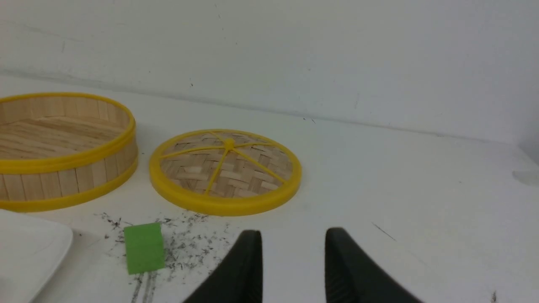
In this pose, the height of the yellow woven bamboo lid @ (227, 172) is 4.0 centimetres.
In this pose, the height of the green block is 3.5 centimetres.
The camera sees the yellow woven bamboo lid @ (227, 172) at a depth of 52.0 centimetres.
